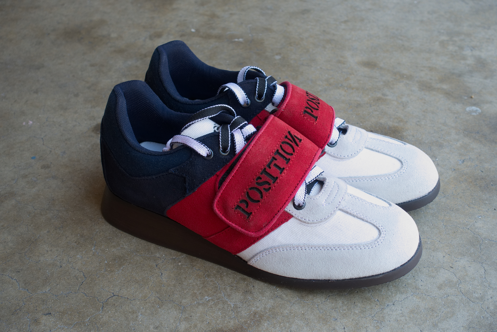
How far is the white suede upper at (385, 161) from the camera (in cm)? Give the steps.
Opposite edges: (326, 145), (436, 195)
Real size ≈ 11.4 cm
Size in pixels = √((436 - 326)² + (195 - 145)²) = 121 px
Focal length ≈ 740 px
Depth = focal length · real size / size in pixels = 740 · 11.4 / 121 = 69.7 cm
